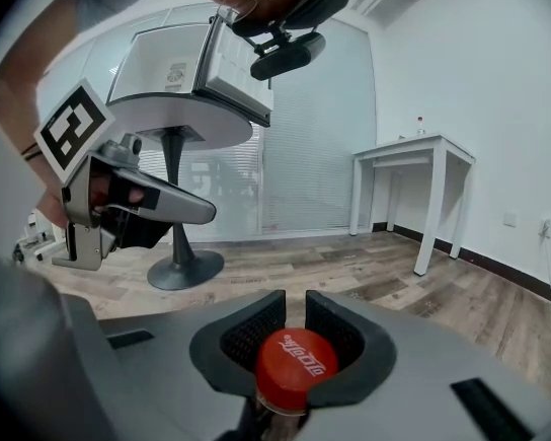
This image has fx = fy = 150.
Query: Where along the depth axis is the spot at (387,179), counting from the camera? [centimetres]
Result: 124.6 cm
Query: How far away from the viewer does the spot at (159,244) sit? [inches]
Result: 43.8 in
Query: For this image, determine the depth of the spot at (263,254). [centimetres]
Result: 96.6 cm
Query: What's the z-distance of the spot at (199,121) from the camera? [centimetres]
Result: 51.2 cm
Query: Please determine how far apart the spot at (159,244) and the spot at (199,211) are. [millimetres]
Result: 1307 mm
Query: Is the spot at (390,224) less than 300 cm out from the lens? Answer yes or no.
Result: yes
